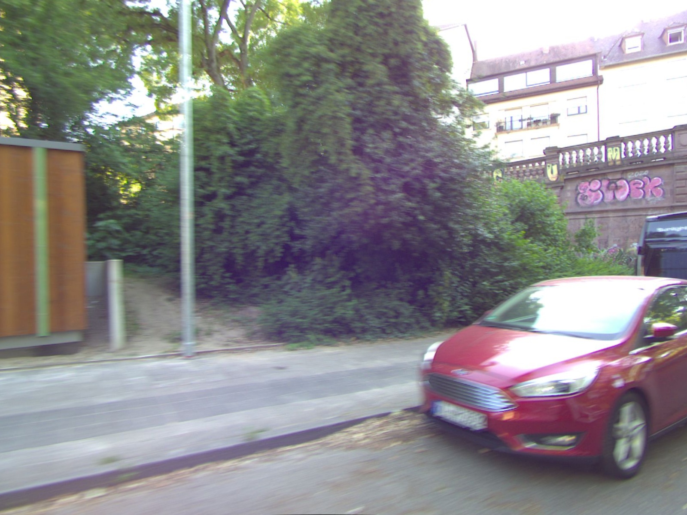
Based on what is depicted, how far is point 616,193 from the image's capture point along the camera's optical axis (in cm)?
2114

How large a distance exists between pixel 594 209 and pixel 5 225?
23333 millimetres

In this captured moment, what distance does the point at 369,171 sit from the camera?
782 cm

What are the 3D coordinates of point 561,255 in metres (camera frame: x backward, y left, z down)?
(-13.62, -6.85, -0.04)

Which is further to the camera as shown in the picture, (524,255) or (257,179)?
(524,255)

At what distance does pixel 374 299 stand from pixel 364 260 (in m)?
1.05

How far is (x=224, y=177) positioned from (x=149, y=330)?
156 inches

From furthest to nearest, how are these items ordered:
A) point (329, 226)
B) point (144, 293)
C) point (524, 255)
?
1. point (524, 255)
2. point (144, 293)
3. point (329, 226)

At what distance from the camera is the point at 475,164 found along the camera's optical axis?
8038mm

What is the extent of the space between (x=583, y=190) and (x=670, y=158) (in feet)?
11.8

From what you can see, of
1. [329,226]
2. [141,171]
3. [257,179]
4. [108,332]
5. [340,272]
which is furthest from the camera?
[141,171]

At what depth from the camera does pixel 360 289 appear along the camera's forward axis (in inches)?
365

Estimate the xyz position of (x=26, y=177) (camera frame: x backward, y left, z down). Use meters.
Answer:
(-5.95, 4.60, -1.11)

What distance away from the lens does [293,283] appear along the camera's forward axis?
8826 millimetres

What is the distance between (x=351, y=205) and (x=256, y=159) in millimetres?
3989

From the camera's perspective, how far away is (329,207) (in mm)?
8599

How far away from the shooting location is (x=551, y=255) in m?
12.8

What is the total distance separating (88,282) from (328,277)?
530 centimetres

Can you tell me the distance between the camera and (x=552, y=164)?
22.1m

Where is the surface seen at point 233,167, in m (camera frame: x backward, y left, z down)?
(-9.55, 2.52, -1.97)

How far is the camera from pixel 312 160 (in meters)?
8.60

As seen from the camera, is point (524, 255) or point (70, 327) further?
point (524, 255)
